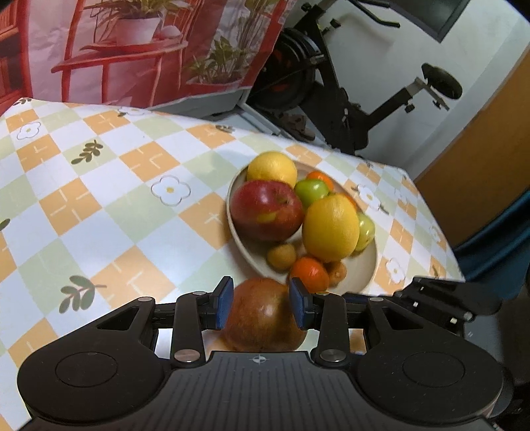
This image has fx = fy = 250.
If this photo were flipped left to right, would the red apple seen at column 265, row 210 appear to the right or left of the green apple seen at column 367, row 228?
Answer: Right
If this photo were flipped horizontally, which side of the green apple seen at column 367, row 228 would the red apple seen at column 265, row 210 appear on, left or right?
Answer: Right
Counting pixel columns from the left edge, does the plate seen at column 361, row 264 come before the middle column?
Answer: No
